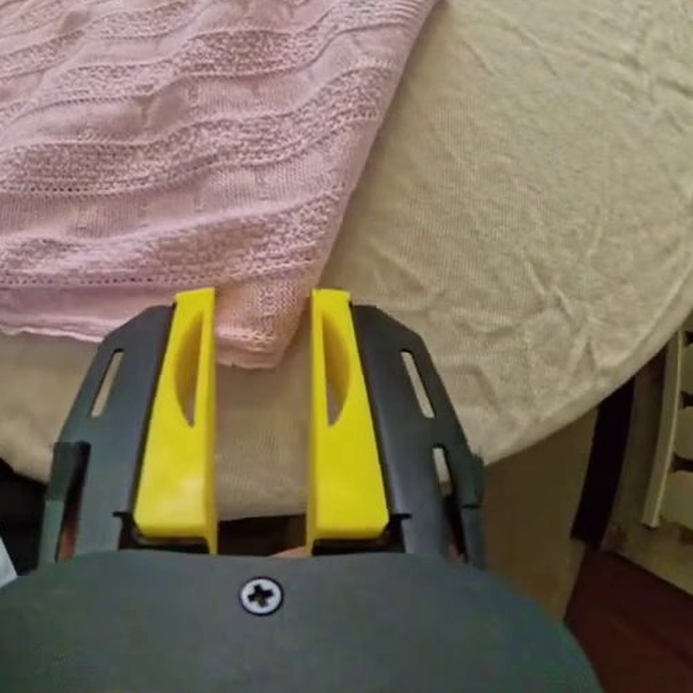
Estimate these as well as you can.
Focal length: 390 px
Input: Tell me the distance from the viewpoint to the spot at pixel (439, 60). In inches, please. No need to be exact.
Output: 8in
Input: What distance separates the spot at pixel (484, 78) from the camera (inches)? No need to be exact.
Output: 8in
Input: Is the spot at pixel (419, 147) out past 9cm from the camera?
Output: yep
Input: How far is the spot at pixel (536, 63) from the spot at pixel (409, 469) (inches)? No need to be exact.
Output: 11in
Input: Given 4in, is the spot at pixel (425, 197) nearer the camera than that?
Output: nope
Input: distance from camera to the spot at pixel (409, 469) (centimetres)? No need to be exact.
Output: 8cm
